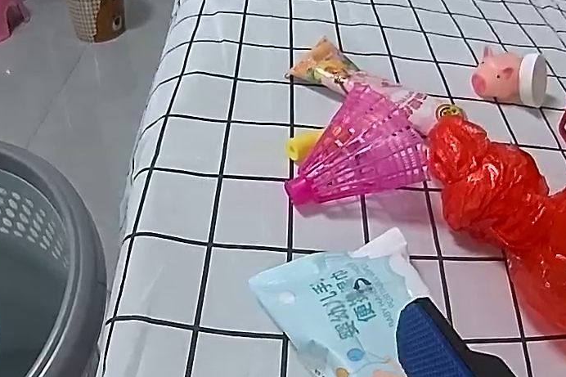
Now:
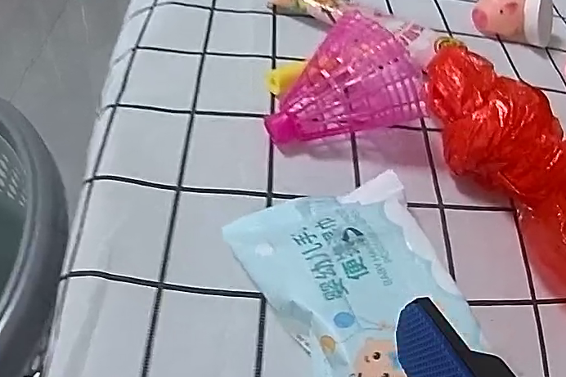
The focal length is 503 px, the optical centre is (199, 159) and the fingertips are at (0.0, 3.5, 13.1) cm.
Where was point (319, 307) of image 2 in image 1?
[334, 345]
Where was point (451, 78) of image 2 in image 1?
[449, 145]
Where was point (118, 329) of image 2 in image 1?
[158, 366]
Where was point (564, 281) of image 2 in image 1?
[549, 321]
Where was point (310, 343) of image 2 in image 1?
[326, 376]
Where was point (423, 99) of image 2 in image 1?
[424, 164]
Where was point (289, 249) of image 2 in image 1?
[308, 296]
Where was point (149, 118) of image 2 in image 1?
[181, 181]
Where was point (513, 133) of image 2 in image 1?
[502, 193]
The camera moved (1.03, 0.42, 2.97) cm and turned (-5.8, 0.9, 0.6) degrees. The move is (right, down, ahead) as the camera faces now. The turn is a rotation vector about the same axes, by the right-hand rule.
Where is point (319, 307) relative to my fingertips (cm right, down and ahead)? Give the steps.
In image 1: (334, 345)
Lens distortion: too large to triangulate
Depth: about 14.5 cm
Right of the camera: about 3.6 cm
Down from the camera: about 4.5 cm
From the fingertips = (right, down, depth) - fingertips = (3.6, 4.5, 14.5) - (0.0, 3.5, 13.1) = (3.6, 1.0, 1.4) cm
Between the fingers? maybe
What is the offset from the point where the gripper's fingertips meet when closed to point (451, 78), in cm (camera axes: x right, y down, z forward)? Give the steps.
In image 1: (449, 145)
Lens distortion: too large to triangulate
Depth: about 19.7 cm
Right of the camera: about 10.9 cm
Down from the camera: about -3.5 cm
From the fingertips = (right, down, depth) - fingertips = (10.9, -3.5, 19.7) - (0.0, 3.5, 13.1) = (10.9, -7.0, 6.6) cm
Between the fingers? no
